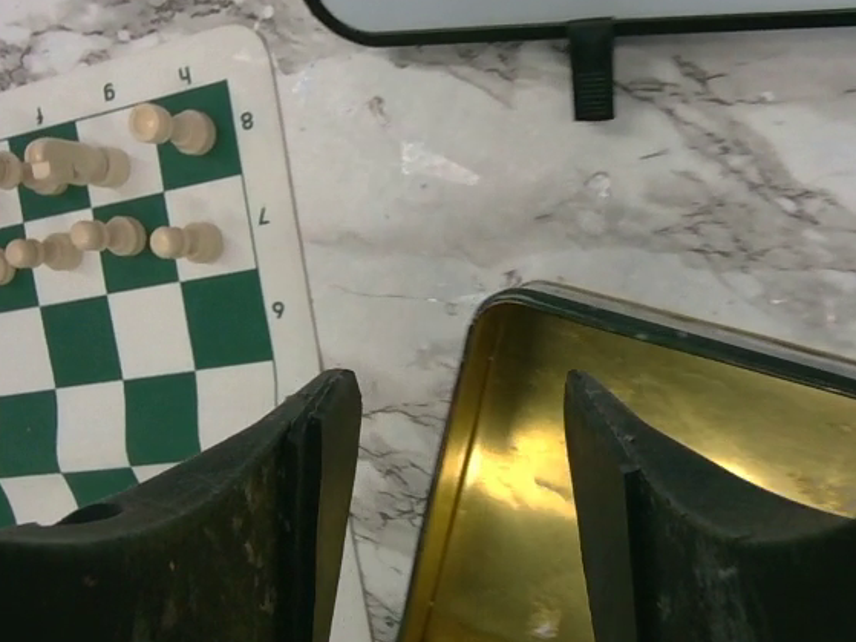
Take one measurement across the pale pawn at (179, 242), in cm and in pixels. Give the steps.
Real span ≈ 2.8 cm
Edges: (150, 242), (222, 242)
Apparent span = 222 - 150 = 72 px
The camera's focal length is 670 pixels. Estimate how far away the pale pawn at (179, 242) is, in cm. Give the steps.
Depth = focal length * real span / apparent span = 670 * 2.8 / 72 = 26.1 cm
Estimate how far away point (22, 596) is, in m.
0.046
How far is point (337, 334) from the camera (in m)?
0.257
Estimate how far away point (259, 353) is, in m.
0.265
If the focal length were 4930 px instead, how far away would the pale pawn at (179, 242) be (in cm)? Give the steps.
Depth = focal length * real span / apparent span = 4930 * 2.8 / 72 = 191.7 cm
